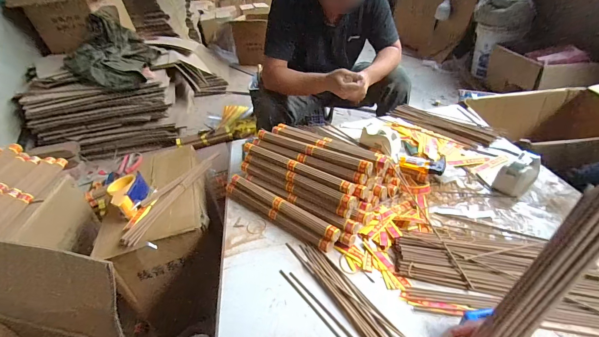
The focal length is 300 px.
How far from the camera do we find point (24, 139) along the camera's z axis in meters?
1.61

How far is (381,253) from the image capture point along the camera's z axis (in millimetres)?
583

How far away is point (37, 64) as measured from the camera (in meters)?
1.61

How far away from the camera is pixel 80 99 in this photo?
1.62 m

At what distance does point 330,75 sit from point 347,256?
0.60 m

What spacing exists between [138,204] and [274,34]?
28.49 inches

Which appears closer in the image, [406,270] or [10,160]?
[406,270]

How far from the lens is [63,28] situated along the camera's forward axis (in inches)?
72.68

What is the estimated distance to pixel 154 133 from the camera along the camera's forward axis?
178.7 cm

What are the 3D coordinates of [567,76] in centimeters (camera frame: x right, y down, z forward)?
(137.9, -47.6, 155.4)

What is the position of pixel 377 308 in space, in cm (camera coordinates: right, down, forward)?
(13.0, 23.4, 50.4)

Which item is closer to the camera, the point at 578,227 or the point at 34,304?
the point at 578,227

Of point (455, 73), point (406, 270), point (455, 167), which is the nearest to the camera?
point (406, 270)

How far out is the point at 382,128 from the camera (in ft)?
2.77

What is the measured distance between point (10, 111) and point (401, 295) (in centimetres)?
205.7

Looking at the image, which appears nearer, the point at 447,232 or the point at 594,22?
the point at 447,232

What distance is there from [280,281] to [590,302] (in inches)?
19.37

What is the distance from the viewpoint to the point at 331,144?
711 millimetres

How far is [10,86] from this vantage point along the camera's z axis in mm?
1581

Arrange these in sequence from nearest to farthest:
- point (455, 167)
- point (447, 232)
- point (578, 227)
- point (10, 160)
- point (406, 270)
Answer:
point (578, 227)
point (406, 270)
point (447, 232)
point (455, 167)
point (10, 160)

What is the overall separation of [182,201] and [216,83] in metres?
1.85

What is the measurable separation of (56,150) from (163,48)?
80.2 cm

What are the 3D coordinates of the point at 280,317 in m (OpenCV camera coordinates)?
(-0.032, 0.251, 0.506)
